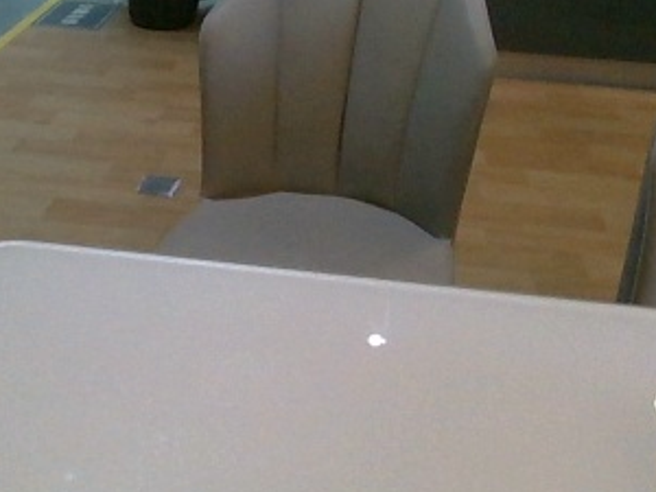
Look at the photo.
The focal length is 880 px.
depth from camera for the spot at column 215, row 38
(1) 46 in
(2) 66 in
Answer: 1
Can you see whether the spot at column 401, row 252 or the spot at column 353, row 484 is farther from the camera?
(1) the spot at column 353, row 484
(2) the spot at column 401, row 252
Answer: 2
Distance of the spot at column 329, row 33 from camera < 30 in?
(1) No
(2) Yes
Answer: 1
